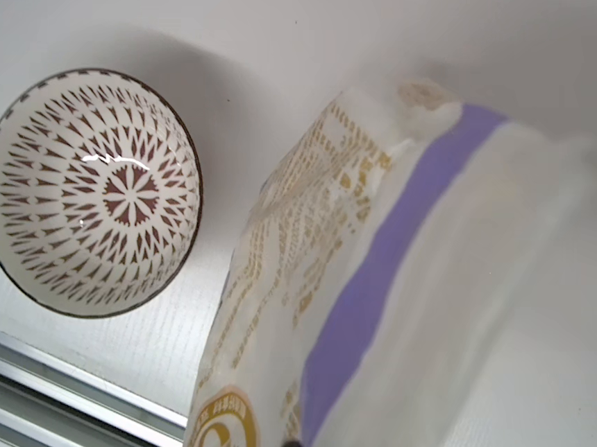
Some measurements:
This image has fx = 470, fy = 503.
Q1. Estimate the distance from the camera to the surface at x=213, y=179. Answer in centimetres.
A1. Close to 28.2 centimetres.

Q2. How much is the distance from the surface at x=213, y=179 to the surface at x=393, y=37 in centimetres?
A2. Looks like 13.2 centimetres.

Q3. How far are the surface at x=576, y=261 and the surface at x=80, y=132 from each other in centimetres?
A3. Close to 28.6 centimetres.

Q4. Estimate depth: the surface at x=174, y=294. Answer in centimetres.
A4. Maybe 29.0 centimetres.

Q5. What distance separates the surface at x=393, y=37 from the camera in centimetres?
A5. Approximately 26.8 centimetres.

Q6. Find the depth of the surface at x=518, y=425. Answer in centimetres.
A6. Depth: 27.3 centimetres.

